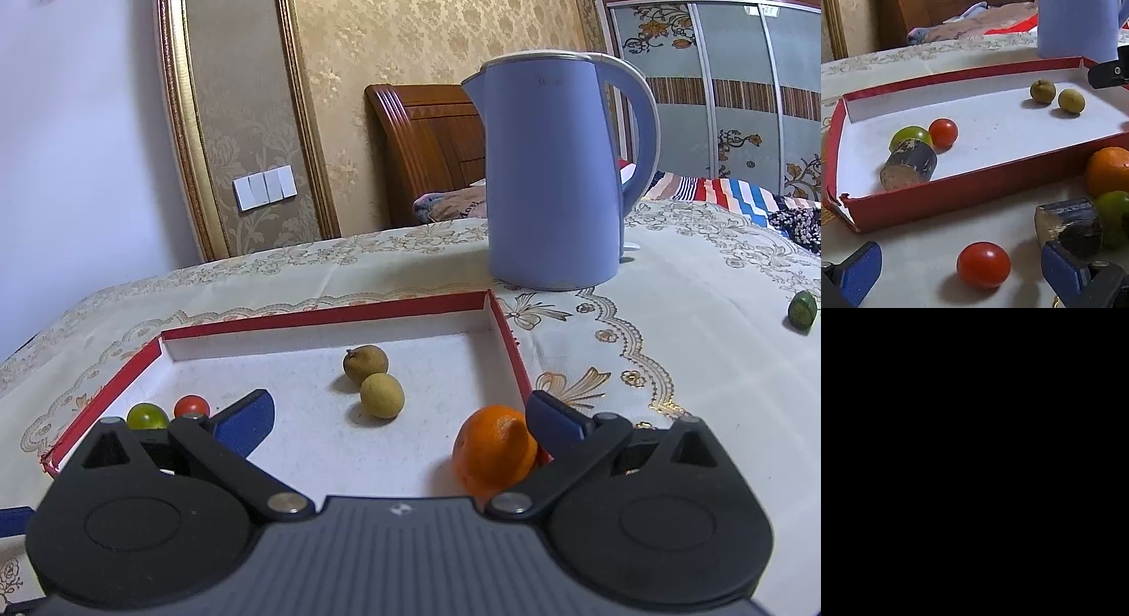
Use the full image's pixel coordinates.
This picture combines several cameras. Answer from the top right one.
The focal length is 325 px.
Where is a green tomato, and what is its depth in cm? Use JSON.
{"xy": [911, 133], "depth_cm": 25.5}
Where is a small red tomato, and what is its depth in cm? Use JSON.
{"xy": [943, 132], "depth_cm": 28.3}
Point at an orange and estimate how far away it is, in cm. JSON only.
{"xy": [1114, 170], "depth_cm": 20.3}
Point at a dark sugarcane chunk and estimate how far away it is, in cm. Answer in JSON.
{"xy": [1069, 228], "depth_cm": 15.9}
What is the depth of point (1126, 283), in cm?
8.7
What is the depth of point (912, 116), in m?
0.35
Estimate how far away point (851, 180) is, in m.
0.25
